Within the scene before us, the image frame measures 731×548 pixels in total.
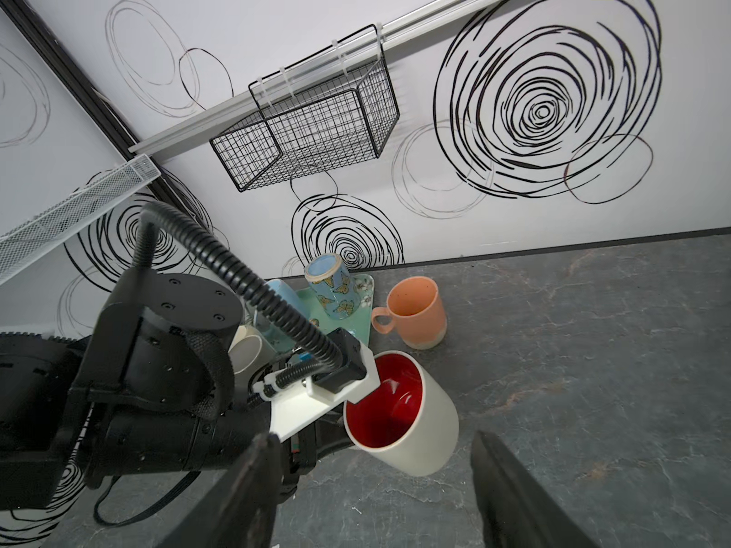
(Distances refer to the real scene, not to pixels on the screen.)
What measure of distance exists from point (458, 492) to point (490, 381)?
148 mm

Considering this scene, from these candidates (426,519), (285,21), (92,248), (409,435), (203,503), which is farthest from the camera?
(92,248)

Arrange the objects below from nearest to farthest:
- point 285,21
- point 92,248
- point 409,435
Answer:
point 409,435, point 285,21, point 92,248

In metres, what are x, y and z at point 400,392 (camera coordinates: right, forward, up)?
(0.038, 0.329, -0.119)

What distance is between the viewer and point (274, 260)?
0.939 meters

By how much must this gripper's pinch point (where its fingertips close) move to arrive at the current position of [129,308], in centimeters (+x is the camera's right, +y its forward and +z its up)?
(-12.6, 7.2, 3.3)

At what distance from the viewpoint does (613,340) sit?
0.424m

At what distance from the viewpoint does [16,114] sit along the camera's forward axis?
2.052 ft

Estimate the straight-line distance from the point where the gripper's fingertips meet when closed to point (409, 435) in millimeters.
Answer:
169

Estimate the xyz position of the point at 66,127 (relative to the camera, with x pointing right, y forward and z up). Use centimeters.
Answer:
(-65.1, 69.2, 30.1)

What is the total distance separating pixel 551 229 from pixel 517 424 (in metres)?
0.376

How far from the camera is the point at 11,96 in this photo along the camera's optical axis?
62.2cm

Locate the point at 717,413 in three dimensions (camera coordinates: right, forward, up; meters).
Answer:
(0.391, 0.327, -0.145)

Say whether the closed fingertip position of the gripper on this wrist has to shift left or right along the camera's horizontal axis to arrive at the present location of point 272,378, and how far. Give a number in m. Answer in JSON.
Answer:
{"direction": "left", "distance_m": 0.065}

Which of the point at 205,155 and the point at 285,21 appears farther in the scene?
the point at 205,155

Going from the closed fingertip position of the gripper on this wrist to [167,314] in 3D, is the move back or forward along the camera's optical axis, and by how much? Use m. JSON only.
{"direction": "forward", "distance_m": 0.076}

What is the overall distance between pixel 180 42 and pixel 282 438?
0.711m

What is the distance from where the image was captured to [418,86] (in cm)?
52.4

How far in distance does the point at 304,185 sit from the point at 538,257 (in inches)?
21.03

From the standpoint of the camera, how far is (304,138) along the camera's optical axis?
2.032ft

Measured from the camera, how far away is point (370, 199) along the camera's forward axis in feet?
2.300

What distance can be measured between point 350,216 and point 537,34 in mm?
466

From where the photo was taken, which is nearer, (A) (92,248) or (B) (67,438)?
(B) (67,438)

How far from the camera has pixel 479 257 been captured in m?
0.671

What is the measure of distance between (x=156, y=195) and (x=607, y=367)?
1.034 m

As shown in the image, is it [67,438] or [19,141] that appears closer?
[67,438]

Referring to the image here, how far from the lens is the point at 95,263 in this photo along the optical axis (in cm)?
71.4
